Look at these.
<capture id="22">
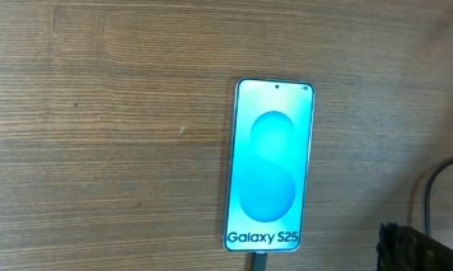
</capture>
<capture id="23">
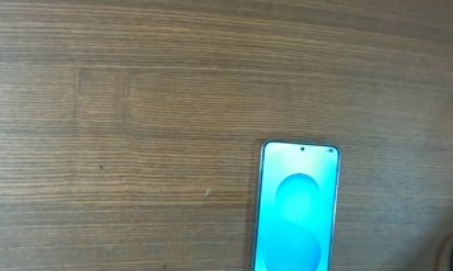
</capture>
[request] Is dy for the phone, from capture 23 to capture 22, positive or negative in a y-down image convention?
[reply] negative
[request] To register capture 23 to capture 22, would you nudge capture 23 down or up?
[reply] up
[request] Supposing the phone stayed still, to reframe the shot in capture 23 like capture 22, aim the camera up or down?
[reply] down
